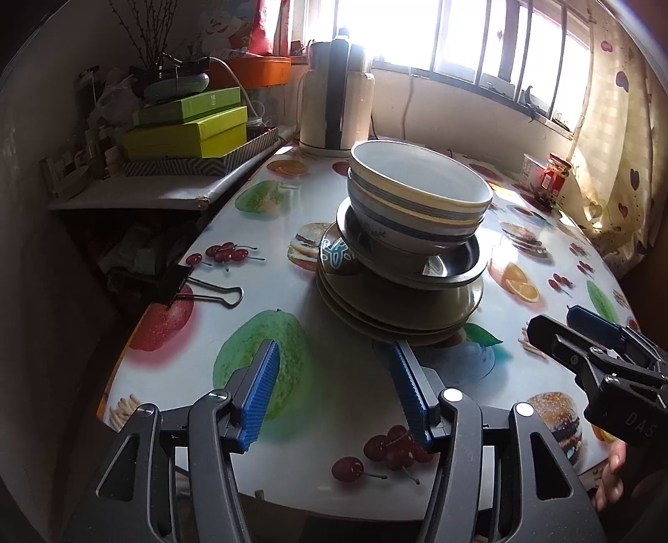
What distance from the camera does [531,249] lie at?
305 millimetres

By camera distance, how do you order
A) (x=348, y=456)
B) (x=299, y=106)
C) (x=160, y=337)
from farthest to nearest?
(x=299, y=106) > (x=160, y=337) > (x=348, y=456)

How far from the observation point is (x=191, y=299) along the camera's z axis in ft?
0.687

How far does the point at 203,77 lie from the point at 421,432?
0.574 m

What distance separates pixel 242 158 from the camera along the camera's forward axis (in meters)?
0.421

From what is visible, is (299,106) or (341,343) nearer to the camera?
(341,343)

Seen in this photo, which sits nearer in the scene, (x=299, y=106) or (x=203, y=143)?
(x=203, y=143)

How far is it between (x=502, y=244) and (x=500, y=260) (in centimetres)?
4.4

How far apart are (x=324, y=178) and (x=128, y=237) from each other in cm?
64.8

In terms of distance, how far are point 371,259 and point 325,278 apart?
0.148ft

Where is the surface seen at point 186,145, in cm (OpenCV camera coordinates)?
(-25.8, -24.0, 35.6)

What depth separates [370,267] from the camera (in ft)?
0.551

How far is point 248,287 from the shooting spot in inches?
8.84

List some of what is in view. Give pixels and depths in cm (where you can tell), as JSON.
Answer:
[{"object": "binder clip", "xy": [196, 287], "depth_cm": 21.8}, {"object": "metal dish", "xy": [439, 267]}, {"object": "electric kettle", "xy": [335, 96], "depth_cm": 32.5}, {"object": "fruit-print table", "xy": [354, 397], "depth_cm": 16.3}]

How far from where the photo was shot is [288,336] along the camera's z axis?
193 mm

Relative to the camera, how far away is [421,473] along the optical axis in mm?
124

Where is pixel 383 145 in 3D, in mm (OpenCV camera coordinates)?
(43, -114, 193)

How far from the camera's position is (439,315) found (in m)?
0.174
